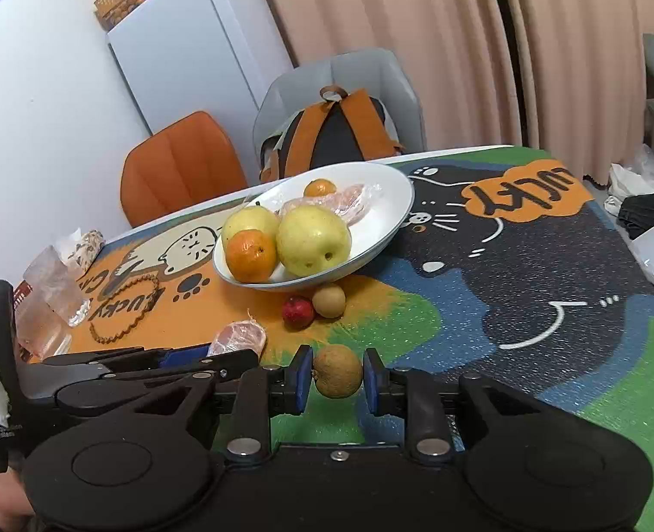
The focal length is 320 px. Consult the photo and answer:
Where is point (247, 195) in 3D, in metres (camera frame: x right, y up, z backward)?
(-0.132, 0.117, -0.516)

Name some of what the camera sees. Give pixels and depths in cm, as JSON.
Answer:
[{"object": "small brown fruit", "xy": [336, 371], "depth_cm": 13.0}]

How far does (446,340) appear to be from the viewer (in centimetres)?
19.5

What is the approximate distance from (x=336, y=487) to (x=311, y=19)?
1558 mm

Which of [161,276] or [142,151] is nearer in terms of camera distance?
[161,276]

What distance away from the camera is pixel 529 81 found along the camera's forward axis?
40.83 inches

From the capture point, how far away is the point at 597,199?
1.21 meters

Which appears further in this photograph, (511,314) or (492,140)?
(492,140)

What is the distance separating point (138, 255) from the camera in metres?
0.51

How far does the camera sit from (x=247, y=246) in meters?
0.24

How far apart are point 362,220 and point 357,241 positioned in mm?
34

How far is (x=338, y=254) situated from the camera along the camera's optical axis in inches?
9.30

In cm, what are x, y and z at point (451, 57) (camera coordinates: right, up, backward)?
(52.6, 91.1, -110.4)

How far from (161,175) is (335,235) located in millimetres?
1056

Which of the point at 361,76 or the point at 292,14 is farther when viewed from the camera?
the point at 292,14

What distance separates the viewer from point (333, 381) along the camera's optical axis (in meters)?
0.13

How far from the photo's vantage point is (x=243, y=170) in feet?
3.65

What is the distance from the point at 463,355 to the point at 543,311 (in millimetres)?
66
